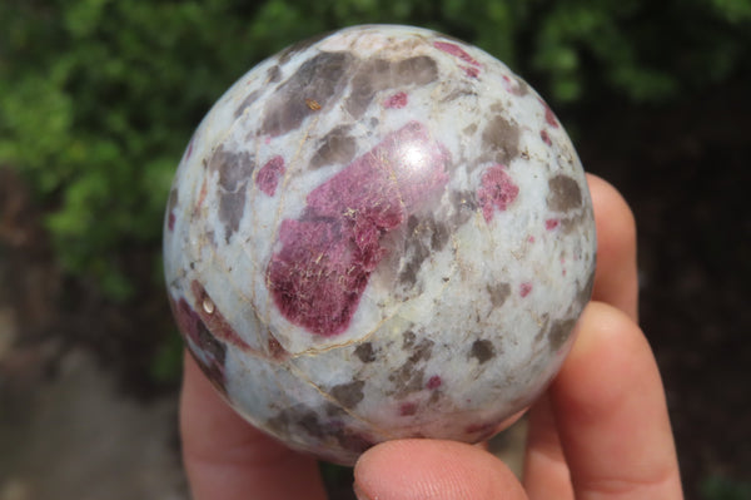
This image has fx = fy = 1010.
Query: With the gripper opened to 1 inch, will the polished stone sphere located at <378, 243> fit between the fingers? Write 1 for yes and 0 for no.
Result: 0
